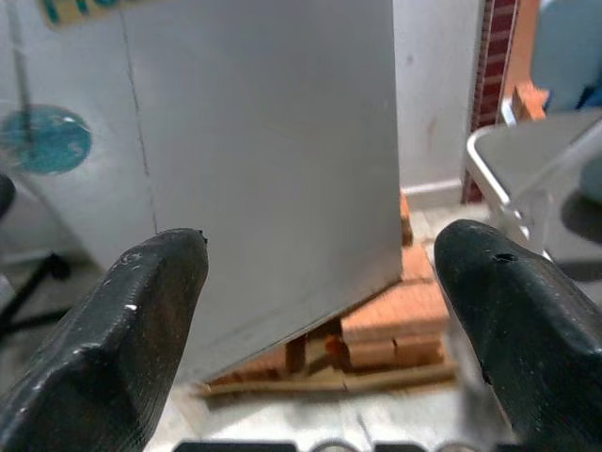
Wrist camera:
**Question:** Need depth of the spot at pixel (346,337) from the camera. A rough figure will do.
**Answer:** About 0.78 m.

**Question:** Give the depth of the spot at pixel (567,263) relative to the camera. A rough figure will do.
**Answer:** About 0.50 m.

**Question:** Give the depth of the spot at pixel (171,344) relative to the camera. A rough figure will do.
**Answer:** About 0.08 m.

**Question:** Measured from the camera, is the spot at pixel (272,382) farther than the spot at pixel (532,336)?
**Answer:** Yes.

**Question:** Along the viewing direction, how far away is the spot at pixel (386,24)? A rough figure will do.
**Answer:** About 0.44 m.

